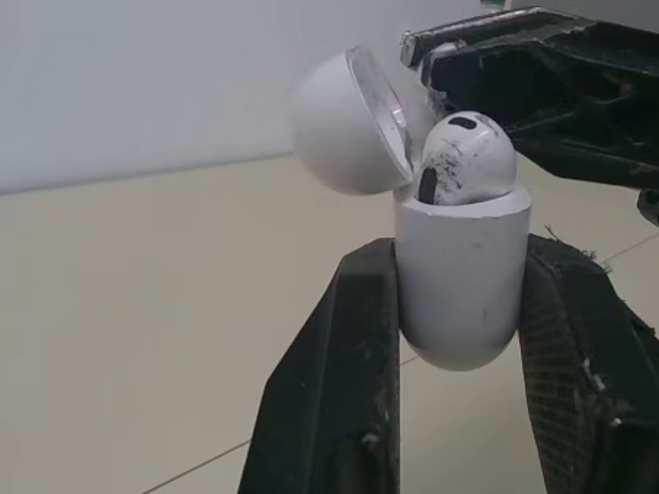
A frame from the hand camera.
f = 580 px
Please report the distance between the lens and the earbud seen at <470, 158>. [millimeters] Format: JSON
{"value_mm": 78}

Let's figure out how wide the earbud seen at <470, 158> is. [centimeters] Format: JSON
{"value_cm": 1.3}

